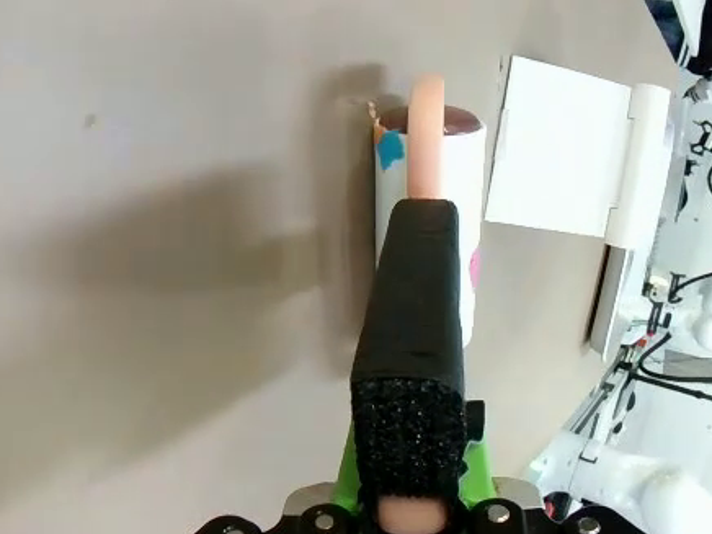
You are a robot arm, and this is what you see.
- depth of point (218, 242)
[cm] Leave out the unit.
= 18.6
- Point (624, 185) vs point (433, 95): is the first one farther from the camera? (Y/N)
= Y.
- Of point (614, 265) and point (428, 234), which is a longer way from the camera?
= point (614, 265)
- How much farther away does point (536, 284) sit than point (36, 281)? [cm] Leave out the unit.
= 35.0
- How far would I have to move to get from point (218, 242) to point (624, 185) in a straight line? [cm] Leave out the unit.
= 27.2
